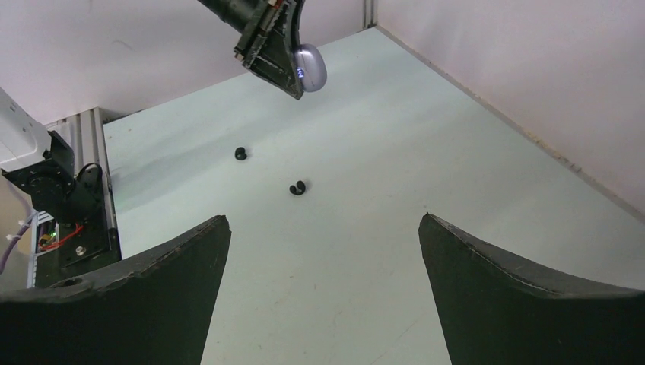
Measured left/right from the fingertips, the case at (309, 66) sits 0.02 meters left.
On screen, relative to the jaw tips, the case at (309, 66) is higher.
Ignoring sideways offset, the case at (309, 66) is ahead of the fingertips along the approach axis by 0.31 meters.
